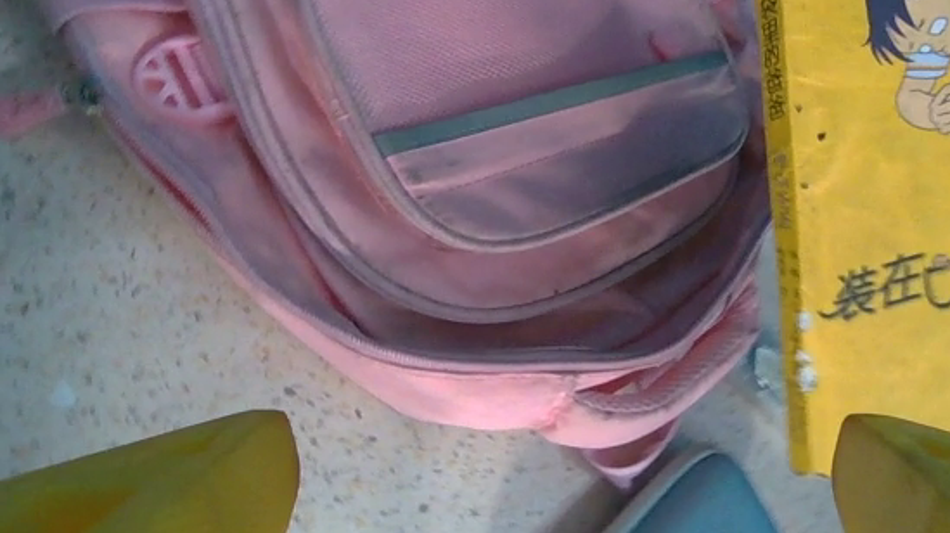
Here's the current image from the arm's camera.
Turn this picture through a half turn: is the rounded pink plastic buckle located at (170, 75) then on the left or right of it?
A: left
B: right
B

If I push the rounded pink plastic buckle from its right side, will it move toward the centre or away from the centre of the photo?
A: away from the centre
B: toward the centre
A

